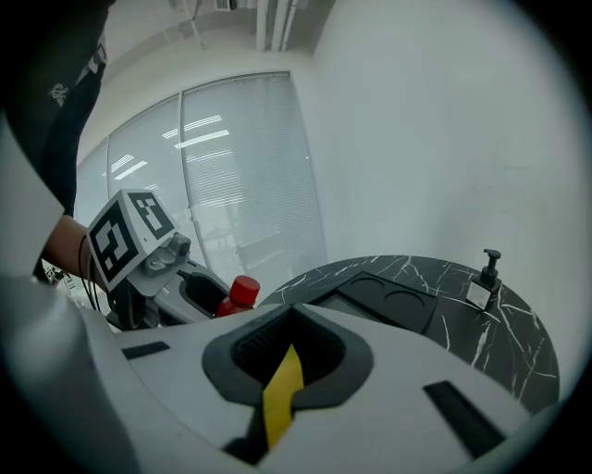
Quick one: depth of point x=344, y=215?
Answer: It's roughly 1127 mm from the lens.
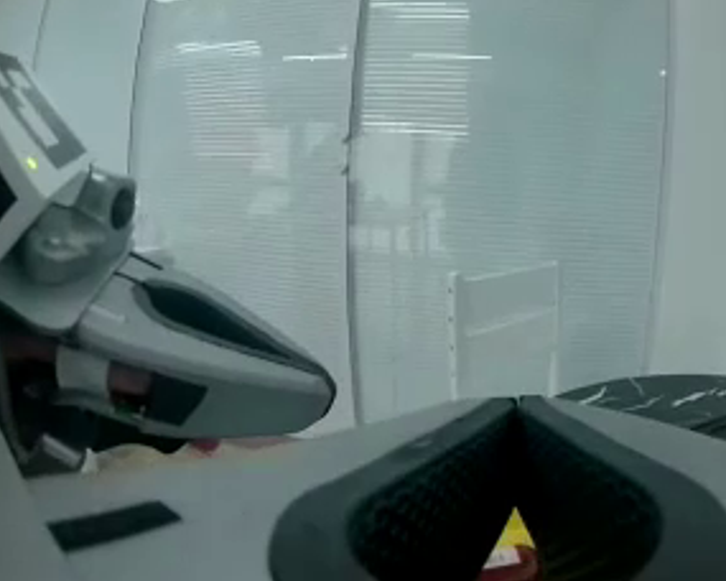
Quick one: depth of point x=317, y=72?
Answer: It's roughly 1291 mm from the lens.
